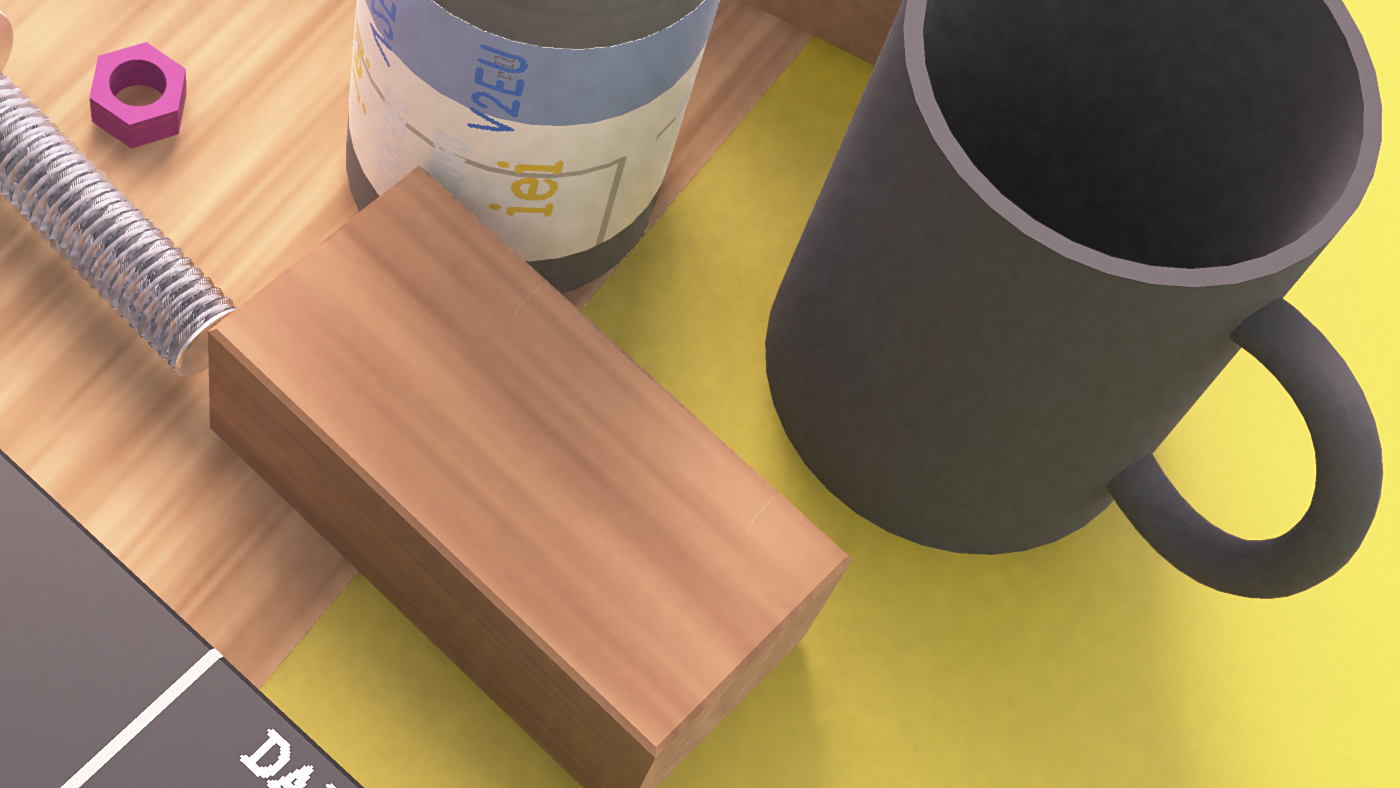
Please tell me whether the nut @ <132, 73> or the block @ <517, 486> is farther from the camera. nut
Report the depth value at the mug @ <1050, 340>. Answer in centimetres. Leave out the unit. 35.0
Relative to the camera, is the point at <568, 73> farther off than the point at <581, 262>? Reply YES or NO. NO
